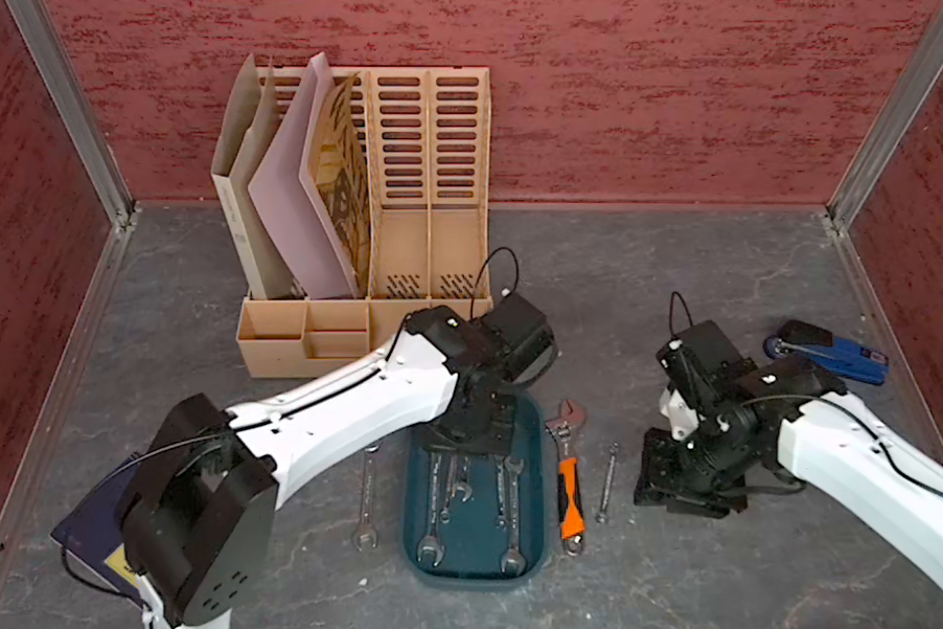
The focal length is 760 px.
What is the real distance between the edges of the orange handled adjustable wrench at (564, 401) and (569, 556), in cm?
19.3
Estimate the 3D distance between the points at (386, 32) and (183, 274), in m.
0.473
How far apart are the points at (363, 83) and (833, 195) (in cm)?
79.9
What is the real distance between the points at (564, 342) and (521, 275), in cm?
12.7
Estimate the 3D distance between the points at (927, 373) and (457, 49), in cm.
79.8
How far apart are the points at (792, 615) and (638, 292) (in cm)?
46.7
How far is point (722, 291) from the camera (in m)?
1.135
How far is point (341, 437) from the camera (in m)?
0.537
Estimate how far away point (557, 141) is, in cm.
117.1
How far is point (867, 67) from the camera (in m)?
1.069
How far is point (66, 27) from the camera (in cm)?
101.8
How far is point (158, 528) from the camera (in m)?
0.498
